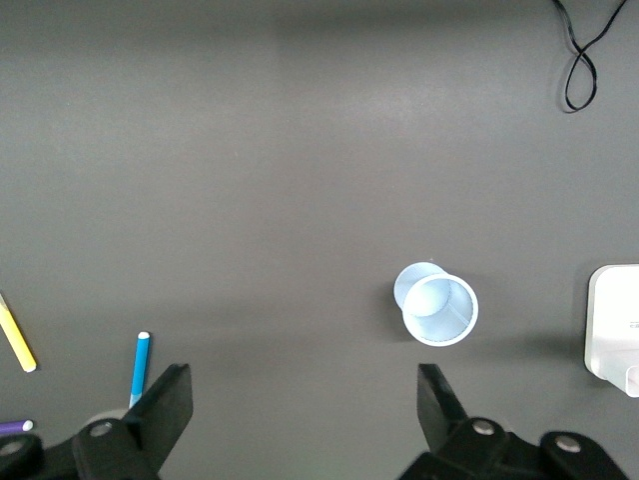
distance camera the point at column 160, row 261 The point at column 160, row 261 sits about 55.8 cm away.
I'd like the distance from the camera to the point at column 586, row 147. Depth: 52.3 cm.
Which is the more distant of the point at column 286, row 314 and the point at column 135, row 411? The point at column 286, row 314, it's more distant.
Is the camera more than 20 cm away from the point at column 189, row 343? Return a boolean. True
Camera distance of the point at column 478, row 31? Roughly 50.3 cm from the viewpoint.
What's the depth of the point at column 539, row 374 in this frame? It's 57.5 cm away.
